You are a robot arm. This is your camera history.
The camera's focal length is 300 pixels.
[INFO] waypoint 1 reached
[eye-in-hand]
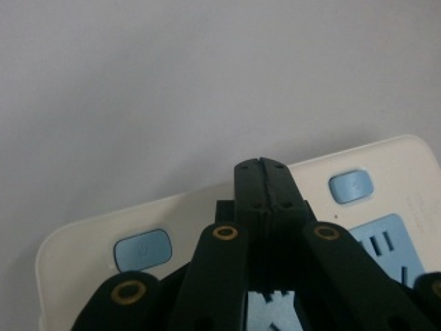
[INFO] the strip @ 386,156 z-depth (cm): 13
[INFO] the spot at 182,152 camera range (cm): 15
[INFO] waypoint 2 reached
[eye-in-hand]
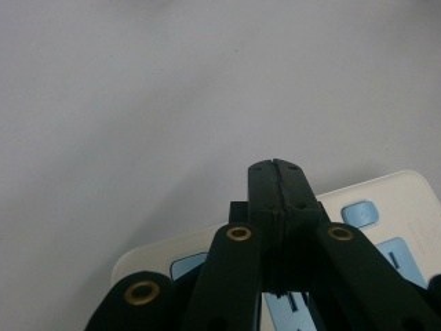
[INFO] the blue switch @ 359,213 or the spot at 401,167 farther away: spot at 401,167
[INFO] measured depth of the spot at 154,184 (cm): 17
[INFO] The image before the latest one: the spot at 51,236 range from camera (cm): 10
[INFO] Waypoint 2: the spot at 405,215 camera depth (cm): 15
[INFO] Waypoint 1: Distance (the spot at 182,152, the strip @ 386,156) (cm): 9
